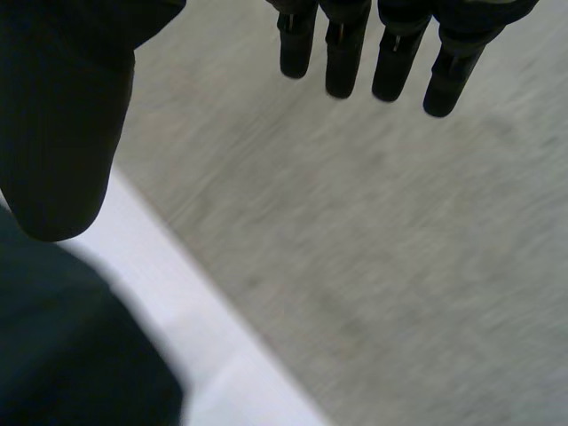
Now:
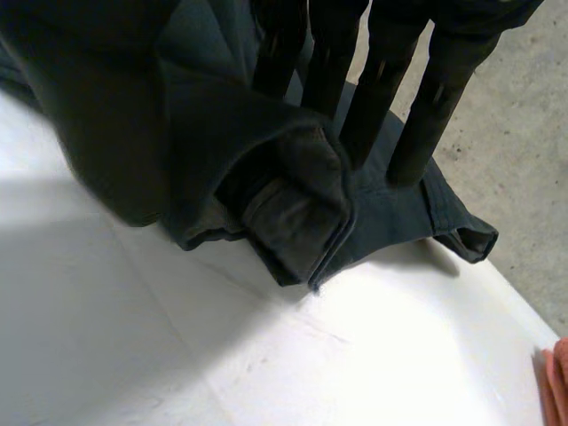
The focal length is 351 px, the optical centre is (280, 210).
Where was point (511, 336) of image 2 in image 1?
out of view
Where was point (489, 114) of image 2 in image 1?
[273, 253]
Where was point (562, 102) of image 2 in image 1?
[318, 250]
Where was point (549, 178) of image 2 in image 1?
[316, 305]
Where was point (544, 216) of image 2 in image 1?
[315, 334]
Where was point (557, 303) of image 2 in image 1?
[330, 400]
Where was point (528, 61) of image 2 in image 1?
[295, 217]
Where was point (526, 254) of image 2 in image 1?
[307, 363]
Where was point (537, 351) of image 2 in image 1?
out of view
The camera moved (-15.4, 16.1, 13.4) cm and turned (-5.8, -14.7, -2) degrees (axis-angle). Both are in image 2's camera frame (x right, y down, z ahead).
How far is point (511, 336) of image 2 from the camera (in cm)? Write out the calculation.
In image 1: out of view, so can't triangulate
Estimated depth: about 32.8 cm
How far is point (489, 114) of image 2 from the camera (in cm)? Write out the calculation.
In image 1: (273, 253)
Lens distortion: small
With the camera's turn undone = (273, 253) rotated by (5.8, 14.7, 2) degrees = (363, 219)
Shift in x = 363 - 489 = -126 px
Pixels from centre = 363 - 280 = 83 px
Depth = (focal length * move right - pixels from centre * move ahead) / shift = (351 * (-15.4) - 83 * 13.4) / (-126) = (-5405.4 - 1112.2) / (-126) = -6517.6 / (-126) = 51.7 cm
